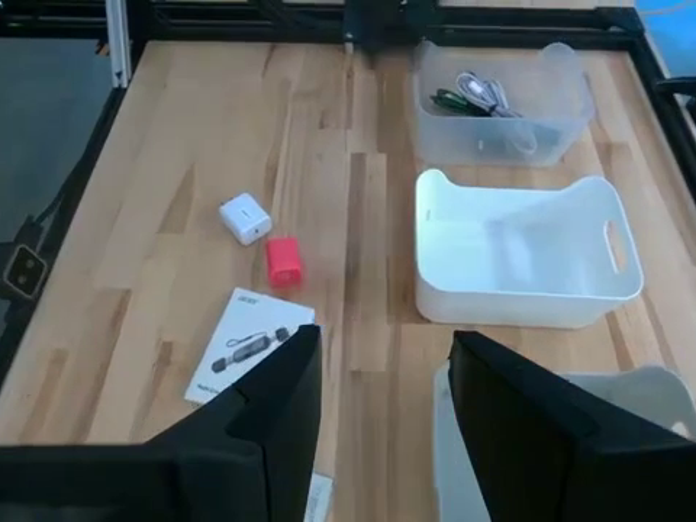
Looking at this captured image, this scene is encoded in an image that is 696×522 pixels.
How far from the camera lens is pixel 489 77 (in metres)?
0.657

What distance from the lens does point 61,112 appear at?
6.072 ft

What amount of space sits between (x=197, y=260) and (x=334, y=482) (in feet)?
0.860

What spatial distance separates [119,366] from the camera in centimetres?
43.9

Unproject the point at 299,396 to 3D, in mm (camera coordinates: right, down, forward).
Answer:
(-8, 22, 77)

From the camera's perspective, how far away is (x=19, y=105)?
187.6 centimetres

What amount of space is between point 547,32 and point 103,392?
2.452 ft

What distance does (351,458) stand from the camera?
0.398 meters

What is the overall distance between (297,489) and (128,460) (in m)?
0.051

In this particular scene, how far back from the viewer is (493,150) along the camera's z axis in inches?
21.75

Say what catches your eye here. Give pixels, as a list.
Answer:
- black cable [457,103]

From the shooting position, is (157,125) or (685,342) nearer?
(685,342)

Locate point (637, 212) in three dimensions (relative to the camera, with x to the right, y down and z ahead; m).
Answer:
(0.333, -0.056, 0.539)

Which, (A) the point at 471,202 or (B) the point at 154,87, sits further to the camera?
(B) the point at 154,87

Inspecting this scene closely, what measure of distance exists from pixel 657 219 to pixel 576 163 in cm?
11.2

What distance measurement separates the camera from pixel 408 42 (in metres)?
0.698

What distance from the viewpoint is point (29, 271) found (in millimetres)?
461

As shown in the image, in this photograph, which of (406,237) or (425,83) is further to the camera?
(425,83)
